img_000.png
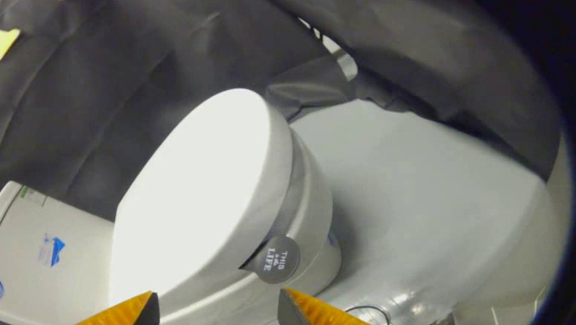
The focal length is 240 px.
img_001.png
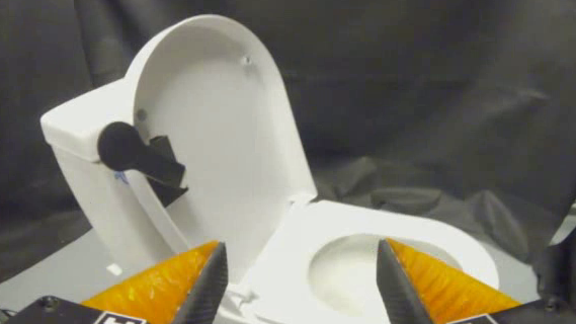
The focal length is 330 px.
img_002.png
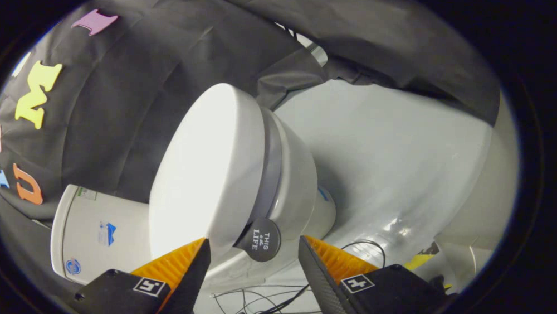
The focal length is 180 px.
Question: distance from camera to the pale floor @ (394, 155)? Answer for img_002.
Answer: Approximately 48.5 cm.

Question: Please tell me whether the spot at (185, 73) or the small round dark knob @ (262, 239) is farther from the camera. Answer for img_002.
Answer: The spot at (185, 73).

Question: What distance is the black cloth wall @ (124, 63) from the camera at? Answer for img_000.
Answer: Approximately 64.7 cm.

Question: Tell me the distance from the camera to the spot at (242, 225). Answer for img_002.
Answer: Approximately 16.8 cm.

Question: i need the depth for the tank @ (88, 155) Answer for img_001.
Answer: Approximately 27.2 cm.

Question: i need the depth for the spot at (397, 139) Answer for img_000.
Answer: Approximately 71.4 cm.

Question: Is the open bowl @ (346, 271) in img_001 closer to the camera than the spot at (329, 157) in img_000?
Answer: Yes.

